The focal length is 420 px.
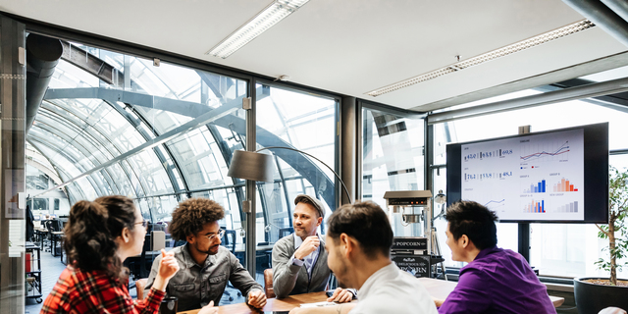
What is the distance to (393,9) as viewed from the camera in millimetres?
3115

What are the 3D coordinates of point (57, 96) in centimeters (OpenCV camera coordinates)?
(-222, -52, 363)

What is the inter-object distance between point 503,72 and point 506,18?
1394 mm

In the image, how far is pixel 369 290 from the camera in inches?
55.8

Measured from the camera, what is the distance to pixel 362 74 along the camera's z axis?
4.62 m

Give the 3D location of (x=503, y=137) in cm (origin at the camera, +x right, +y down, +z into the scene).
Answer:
(239, -24, 529)

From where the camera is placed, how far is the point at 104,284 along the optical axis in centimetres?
144

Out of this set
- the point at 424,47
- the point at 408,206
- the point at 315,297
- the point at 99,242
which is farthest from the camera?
the point at 408,206

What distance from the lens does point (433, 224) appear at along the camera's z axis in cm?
597

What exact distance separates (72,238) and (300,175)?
3.94 m

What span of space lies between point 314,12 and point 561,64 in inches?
109

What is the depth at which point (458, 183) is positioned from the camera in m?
5.70

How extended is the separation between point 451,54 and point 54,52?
11.7 ft

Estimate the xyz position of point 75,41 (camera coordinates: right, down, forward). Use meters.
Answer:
(-2.11, -1.02, 3.70)

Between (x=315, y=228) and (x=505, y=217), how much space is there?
3.04 metres

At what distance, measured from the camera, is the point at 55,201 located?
3.49 m

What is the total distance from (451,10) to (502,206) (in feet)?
9.88

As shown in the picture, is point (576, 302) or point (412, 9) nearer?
point (412, 9)

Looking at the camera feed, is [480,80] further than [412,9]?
Yes

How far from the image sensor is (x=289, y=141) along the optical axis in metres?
5.20

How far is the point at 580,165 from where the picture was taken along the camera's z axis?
182 inches

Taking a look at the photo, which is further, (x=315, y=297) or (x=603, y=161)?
(x=603, y=161)

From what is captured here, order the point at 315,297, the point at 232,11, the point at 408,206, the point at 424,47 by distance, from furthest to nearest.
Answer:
the point at 408,206, the point at 424,47, the point at 232,11, the point at 315,297
